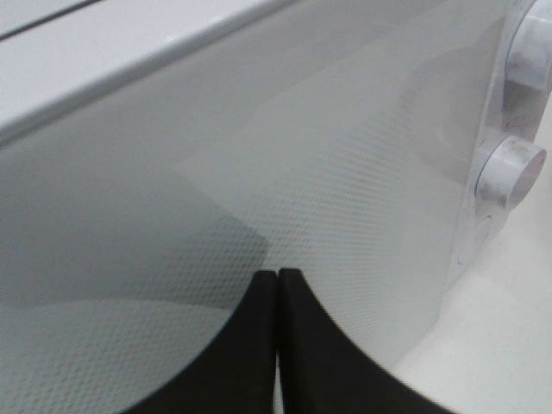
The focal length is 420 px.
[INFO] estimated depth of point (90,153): 8.3 cm.
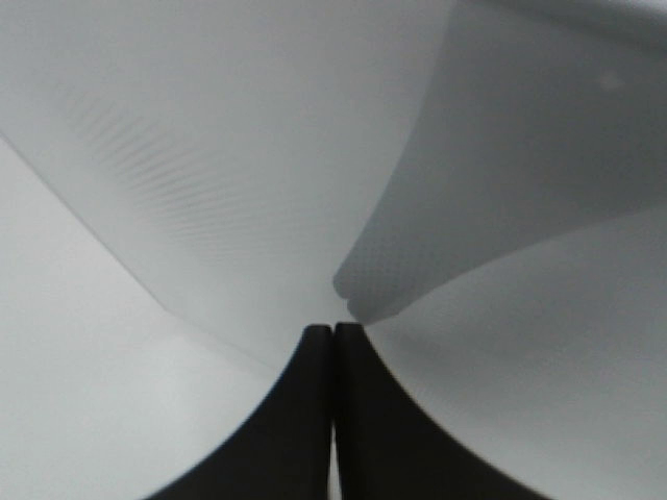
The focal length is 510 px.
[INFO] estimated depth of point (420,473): 6.3 cm.
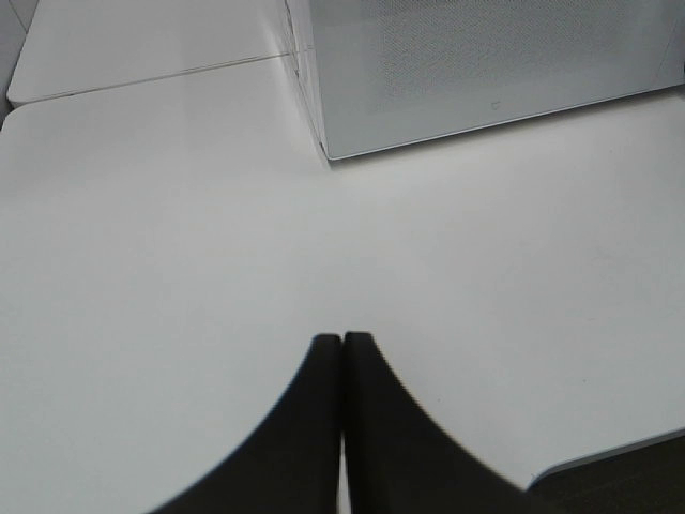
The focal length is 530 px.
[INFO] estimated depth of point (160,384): 39.9 cm.
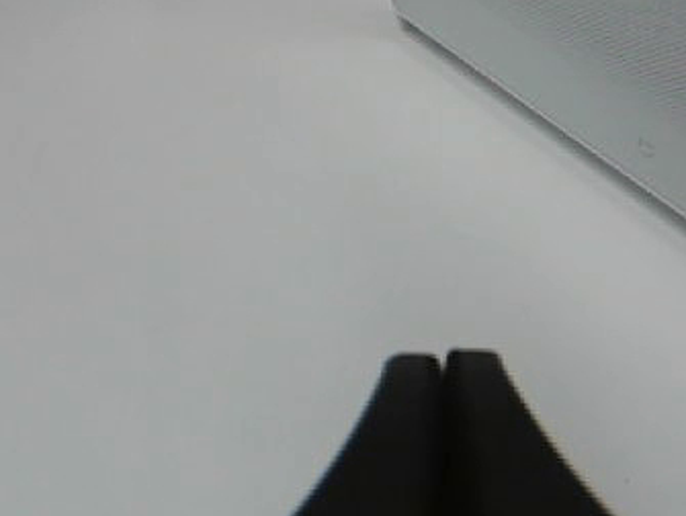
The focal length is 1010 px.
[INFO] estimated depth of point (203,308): 45.3 cm.
